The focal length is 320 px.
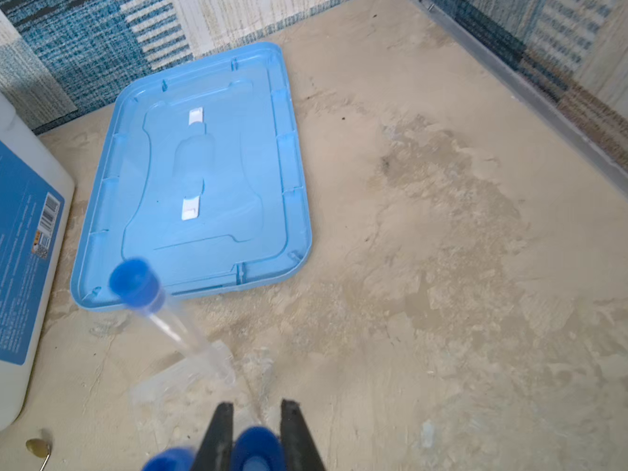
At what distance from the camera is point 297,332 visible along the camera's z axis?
0.849 feet

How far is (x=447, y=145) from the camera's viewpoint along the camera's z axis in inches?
13.27

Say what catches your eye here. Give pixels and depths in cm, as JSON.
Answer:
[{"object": "spoon-tipped rod", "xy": [36, 448], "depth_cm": 21.5}]

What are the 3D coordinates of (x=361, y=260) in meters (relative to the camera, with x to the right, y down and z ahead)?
(0.037, 0.020, 0.285)

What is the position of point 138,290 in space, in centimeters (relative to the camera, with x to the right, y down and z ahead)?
(-6.6, 1.9, 10.9)

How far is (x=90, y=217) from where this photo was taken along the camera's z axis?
0.323m

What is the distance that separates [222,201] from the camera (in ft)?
1.060

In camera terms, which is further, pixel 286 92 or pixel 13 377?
pixel 286 92

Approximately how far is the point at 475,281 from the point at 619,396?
3.74 inches

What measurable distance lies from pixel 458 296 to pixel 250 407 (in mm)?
177

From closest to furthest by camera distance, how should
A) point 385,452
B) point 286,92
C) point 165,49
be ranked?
point 385,452, point 286,92, point 165,49

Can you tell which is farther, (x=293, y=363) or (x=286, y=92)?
(x=286, y=92)

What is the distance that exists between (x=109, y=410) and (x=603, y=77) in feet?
1.720

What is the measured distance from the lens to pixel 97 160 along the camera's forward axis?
1.275ft

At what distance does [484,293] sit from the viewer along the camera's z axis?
0.264 meters

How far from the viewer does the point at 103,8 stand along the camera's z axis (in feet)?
1.308

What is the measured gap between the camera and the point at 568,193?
300mm

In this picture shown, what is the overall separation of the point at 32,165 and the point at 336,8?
44.4cm
